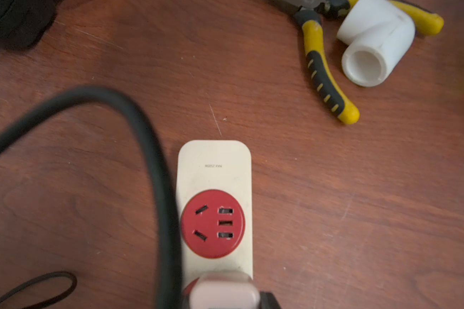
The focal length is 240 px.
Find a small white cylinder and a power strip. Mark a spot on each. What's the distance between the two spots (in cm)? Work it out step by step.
Small white cylinder: at (377, 30), depth ≈ 15.0 cm
Power strip: at (215, 163), depth ≈ 14.1 cm
Difference in the image plane ≈ 12.8 cm
Depth difference = 15.0 − 14.1 = 0.9 cm
Distance = √(difference in the image plane² + depth difference²) = √(12.8² + 0.9²) = 12.8 cm
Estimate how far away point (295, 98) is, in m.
0.172
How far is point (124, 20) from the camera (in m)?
0.183
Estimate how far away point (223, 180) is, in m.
0.138
